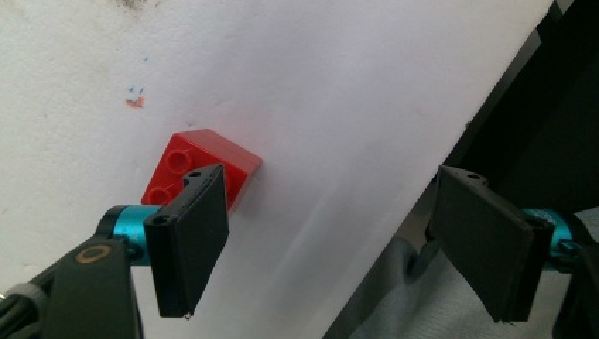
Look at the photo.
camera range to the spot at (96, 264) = 0.060 m.
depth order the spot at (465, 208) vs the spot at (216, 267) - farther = The spot at (216, 267).
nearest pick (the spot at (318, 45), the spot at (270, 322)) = The spot at (318, 45).
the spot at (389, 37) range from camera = 0.136 m.
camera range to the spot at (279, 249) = 0.154 m.
